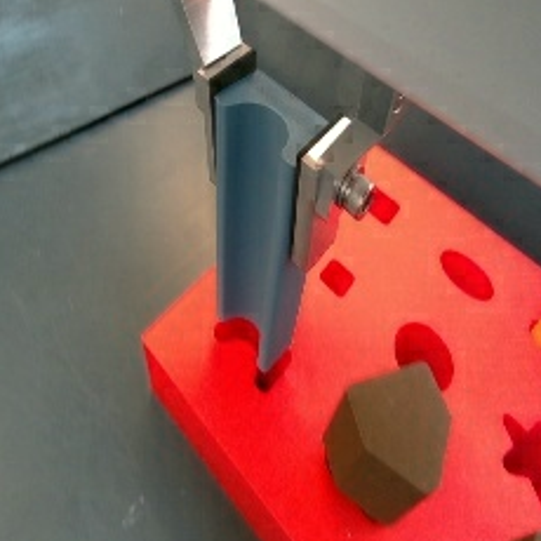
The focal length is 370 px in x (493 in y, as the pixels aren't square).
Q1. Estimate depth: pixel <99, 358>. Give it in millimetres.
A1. 245

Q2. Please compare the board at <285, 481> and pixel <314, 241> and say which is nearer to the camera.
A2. pixel <314, 241>

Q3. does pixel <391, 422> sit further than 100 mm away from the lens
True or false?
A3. True

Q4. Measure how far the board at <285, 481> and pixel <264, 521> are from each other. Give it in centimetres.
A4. 2.2

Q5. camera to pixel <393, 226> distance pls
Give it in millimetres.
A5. 272

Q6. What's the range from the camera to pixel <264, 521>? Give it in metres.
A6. 0.182

